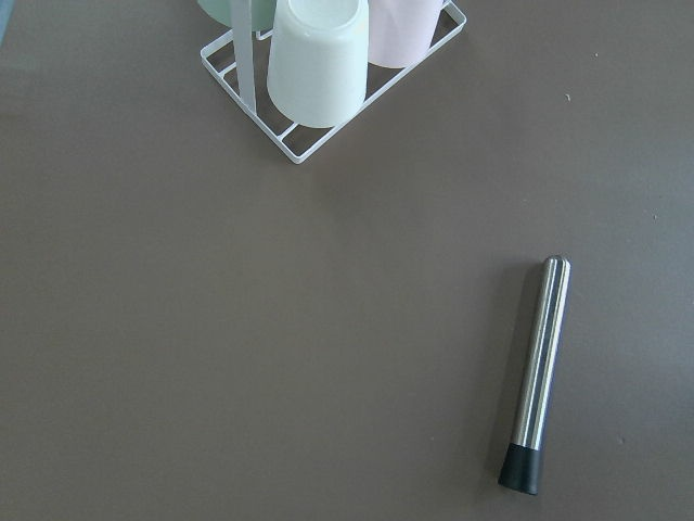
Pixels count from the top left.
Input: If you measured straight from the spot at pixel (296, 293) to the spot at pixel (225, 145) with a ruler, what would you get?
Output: Approx. 14.8 cm.
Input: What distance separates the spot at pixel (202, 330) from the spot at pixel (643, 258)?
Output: Approx. 42.3 cm.
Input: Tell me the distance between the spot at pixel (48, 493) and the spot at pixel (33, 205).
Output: Approx. 22.9 cm.
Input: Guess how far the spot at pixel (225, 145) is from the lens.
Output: Approx. 45.3 cm.
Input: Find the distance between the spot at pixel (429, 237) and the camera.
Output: Approx. 46.6 cm.
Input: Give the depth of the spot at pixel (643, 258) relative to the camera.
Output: Approx. 49.4 cm.
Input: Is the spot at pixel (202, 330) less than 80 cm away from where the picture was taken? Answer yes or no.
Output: Yes.
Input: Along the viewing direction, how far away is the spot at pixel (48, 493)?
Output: Approx. 38.2 cm.
